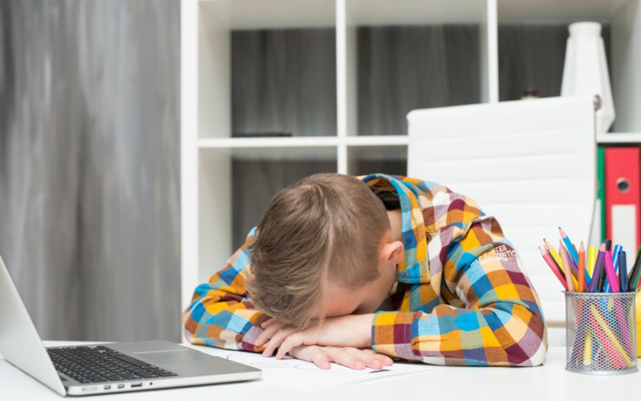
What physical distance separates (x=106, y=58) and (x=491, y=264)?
183cm

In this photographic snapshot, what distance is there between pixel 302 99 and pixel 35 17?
1.01 meters

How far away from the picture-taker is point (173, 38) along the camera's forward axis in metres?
2.37

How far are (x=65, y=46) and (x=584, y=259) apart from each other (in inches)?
83.5

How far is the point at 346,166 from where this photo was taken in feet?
6.42

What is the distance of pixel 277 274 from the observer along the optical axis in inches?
34.7

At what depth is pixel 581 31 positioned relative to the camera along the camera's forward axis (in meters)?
1.94

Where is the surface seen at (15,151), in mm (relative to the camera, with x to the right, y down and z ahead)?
(-1073, -172, 2461)

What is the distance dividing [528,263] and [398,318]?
65 centimetres

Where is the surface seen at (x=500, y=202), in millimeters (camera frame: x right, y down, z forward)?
(396, 4, 1537)

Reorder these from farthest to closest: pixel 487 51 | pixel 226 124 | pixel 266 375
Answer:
pixel 226 124
pixel 487 51
pixel 266 375

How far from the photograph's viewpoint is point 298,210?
885 mm

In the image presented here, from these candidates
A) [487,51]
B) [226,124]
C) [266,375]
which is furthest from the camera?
[226,124]

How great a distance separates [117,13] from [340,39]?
2.98 feet

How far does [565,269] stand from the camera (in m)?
0.80

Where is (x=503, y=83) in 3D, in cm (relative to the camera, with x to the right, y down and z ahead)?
(58, -37, 223)

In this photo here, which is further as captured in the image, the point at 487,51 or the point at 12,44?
the point at 12,44

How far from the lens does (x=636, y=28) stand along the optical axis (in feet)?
6.34

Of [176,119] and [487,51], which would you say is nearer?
[487,51]

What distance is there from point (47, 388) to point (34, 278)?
1878mm

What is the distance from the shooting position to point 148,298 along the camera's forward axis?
2402mm

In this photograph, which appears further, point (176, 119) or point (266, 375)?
point (176, 119)

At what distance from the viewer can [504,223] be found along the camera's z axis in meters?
1.52
